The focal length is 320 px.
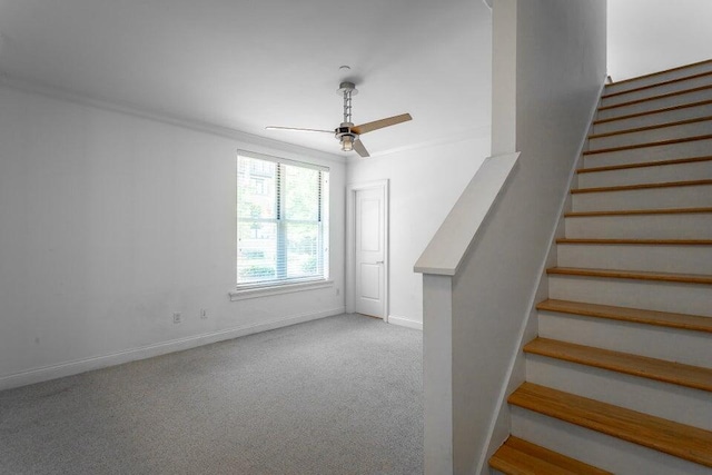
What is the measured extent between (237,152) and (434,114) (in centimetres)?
250

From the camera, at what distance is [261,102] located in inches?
128

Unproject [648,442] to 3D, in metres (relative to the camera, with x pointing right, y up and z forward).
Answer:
(0.97, -0.68, 1.08)

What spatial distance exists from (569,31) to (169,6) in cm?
254

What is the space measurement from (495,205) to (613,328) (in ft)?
2.58

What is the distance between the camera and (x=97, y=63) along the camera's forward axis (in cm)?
252

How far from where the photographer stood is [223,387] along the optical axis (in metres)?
2.72

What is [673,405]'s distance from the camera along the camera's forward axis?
3.88 ft

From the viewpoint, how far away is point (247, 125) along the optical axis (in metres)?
3.90

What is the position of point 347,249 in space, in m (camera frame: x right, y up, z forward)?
(-0.14, -0.21, 5.51)

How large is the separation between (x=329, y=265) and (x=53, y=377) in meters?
3.38

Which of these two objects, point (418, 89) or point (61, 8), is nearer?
point (61, 8)

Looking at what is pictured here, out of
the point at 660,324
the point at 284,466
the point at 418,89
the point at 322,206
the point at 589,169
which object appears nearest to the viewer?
the point at 660,324

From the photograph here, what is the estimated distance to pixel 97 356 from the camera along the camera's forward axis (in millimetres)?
3125

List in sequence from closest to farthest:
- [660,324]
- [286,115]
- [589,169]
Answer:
1. [660,324]
2. [589,169]
3. [286,115]

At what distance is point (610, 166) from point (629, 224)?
0.54m

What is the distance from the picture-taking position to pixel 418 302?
4555mm

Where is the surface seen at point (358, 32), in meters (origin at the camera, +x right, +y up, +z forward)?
(0.02, 1.35, 2.15)

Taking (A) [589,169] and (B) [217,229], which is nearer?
(A) [589,169]

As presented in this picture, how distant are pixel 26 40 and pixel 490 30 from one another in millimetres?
3125

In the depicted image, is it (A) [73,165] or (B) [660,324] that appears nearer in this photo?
(B) [660,324]

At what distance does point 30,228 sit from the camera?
9.30 feet

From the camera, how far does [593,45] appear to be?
2723 millimetres
